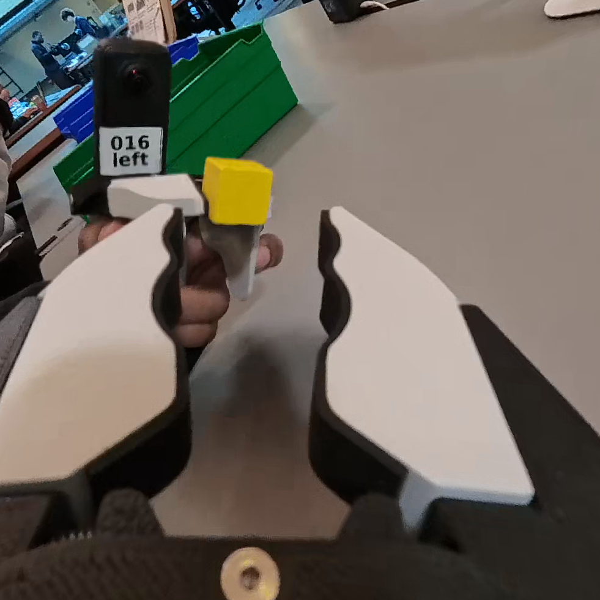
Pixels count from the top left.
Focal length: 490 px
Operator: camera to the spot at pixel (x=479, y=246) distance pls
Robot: Roughly 10.7 in from the viewpoint.
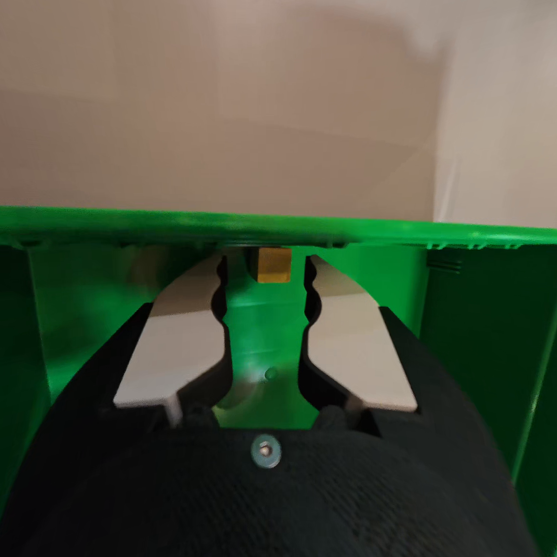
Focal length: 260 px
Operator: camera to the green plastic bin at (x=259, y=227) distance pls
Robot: Roughly 2.3 in from the viewpoint.
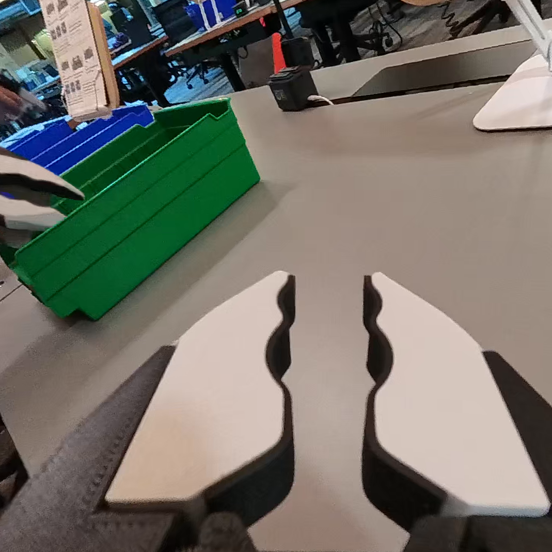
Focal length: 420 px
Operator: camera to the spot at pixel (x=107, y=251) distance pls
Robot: Roughly 18.0 in from the viewpoint.
